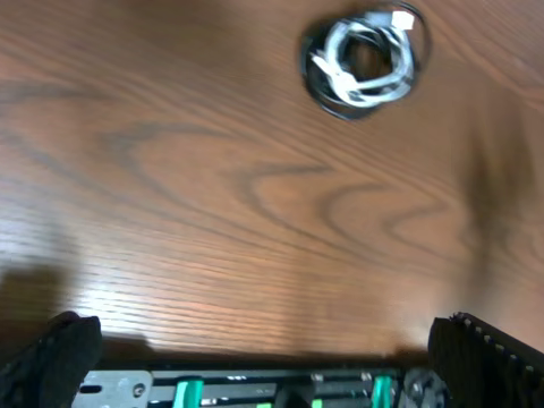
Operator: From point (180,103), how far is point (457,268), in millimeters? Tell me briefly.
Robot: Just about 420 millimeters.
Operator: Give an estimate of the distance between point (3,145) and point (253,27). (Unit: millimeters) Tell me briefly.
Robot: roughly 220 millimeters
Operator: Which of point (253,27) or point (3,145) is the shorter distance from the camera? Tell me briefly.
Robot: Point (3,145) is nearer the lens.
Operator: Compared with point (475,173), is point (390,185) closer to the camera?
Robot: Yes
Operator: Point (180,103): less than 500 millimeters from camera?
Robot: Yes
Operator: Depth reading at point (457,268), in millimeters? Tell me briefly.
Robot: I'd estimate 502 millimeters.
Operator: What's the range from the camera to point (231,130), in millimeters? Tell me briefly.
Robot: It's 328 millimeters away.
